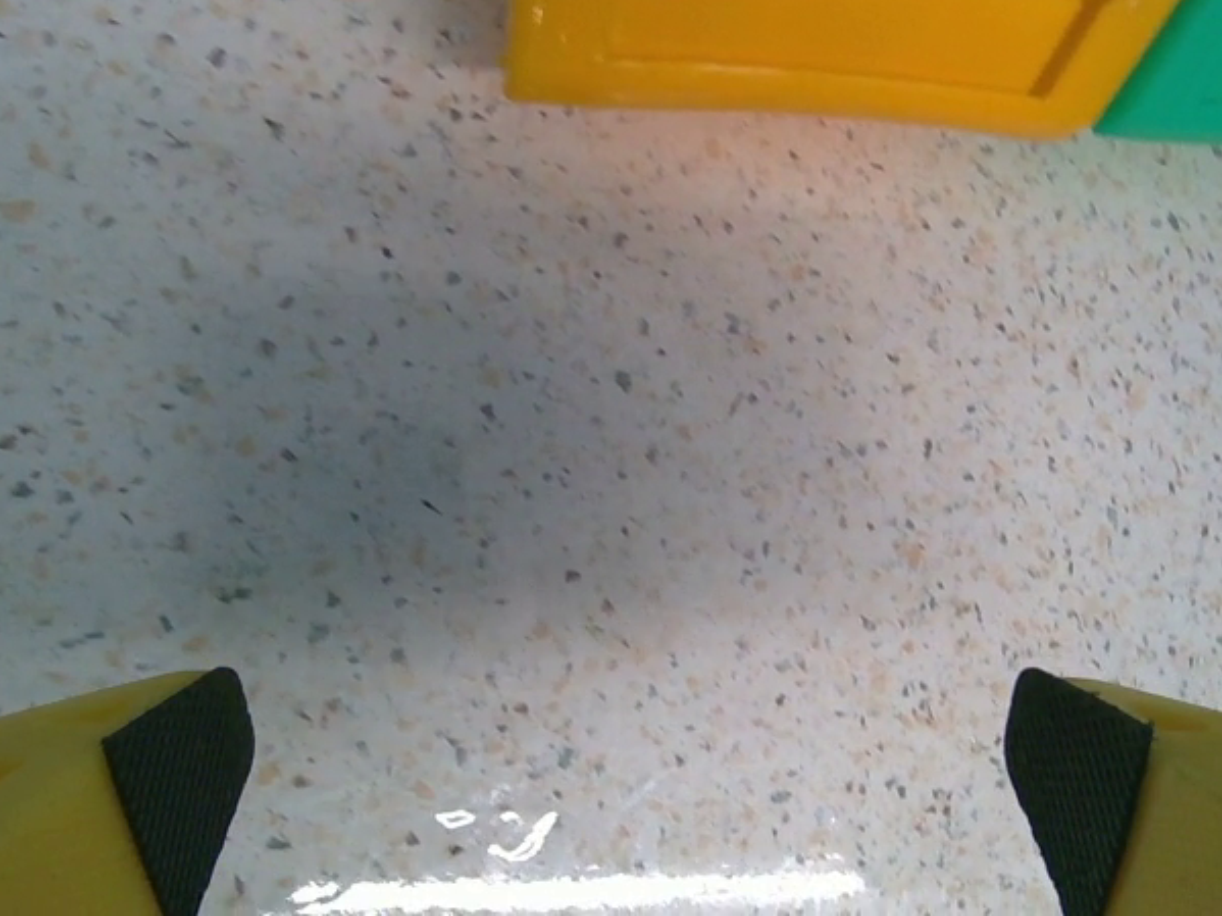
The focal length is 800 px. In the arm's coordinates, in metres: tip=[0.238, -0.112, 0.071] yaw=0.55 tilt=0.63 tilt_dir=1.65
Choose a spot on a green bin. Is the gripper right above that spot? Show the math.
Green bin: at (1208, 100)
Where the gripper would land: (529, 627)
Error right in the picture ≈ 0.128 m
Error up in the picture ≈ 0.104 m
Picture right, in the arm's axes = (cos(yaw), sin(yaw)) = (cos(0.55), sin(0.55)) = (0.853, 0.523)
Picture up, in the arm's axes = (-sin(yaw), cos(yaw)) = (-0.523, 0.853)
Move = error right · picture right + error up · picture up = 0.128 · (0.853, 0.523) + 0.104 · (-0.523, 0.853) = (0.055, 0.156) m
Goal = tip + move = (0.238, -0.112) + (0.055, 0.156) = (0.293, 0.044) m
Distance to move = √(0.055² + 0.156²) = 0.165 m
Lined up (within 0.02 m)? 0.165 ≥ 0.02, so no
